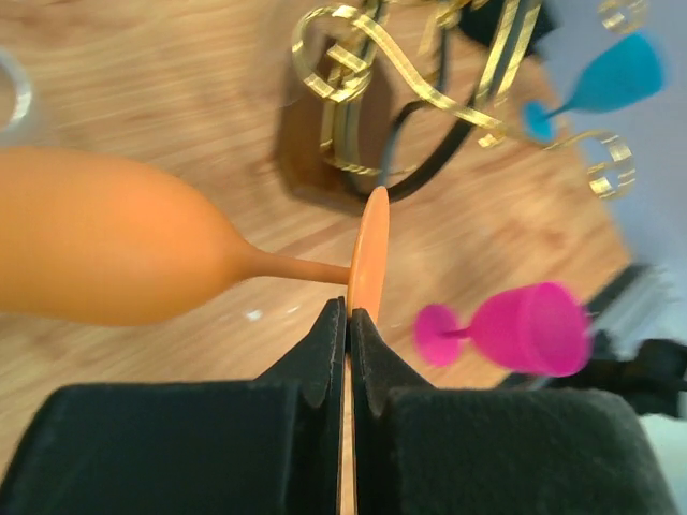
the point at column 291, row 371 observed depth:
0.085 meters
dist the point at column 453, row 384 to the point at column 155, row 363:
0.336 meters
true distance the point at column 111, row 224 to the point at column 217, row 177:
0.270 meters
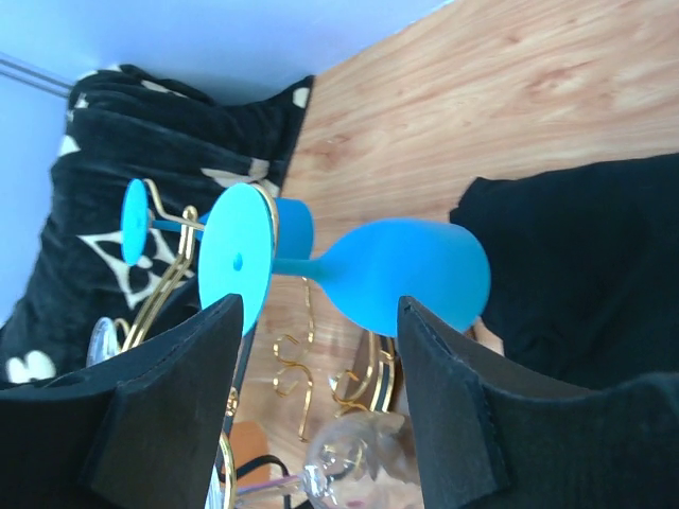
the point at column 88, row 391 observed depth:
0.065 meters
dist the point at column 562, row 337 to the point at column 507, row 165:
0.176 meters
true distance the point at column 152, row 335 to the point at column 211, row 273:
0.474 meters
